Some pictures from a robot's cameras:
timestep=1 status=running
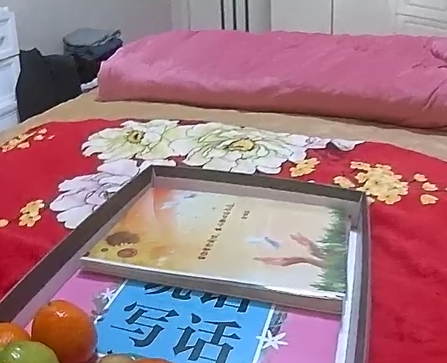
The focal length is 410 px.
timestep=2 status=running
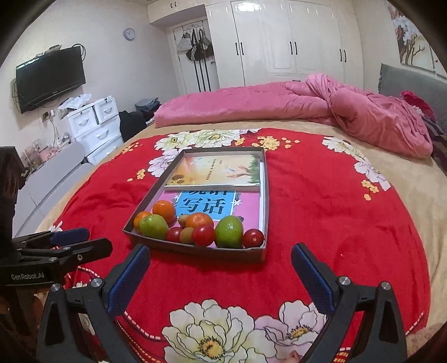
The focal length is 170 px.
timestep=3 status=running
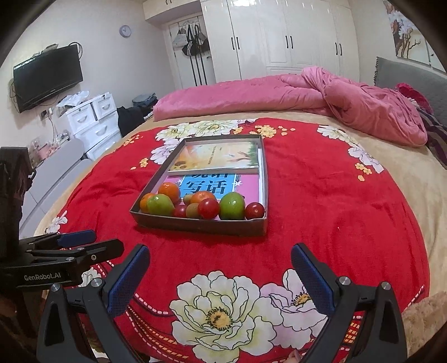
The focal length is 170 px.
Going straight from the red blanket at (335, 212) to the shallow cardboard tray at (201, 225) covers 8.4 inches.
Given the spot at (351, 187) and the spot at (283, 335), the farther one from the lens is the spot at (351, 187).
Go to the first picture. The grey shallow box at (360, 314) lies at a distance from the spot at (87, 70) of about 73.8 inches.
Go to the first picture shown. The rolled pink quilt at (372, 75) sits 28.0 inches from the camera.
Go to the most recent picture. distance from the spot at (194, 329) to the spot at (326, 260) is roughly 7.3 inches
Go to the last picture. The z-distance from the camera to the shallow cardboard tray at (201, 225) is 9.4 inches.
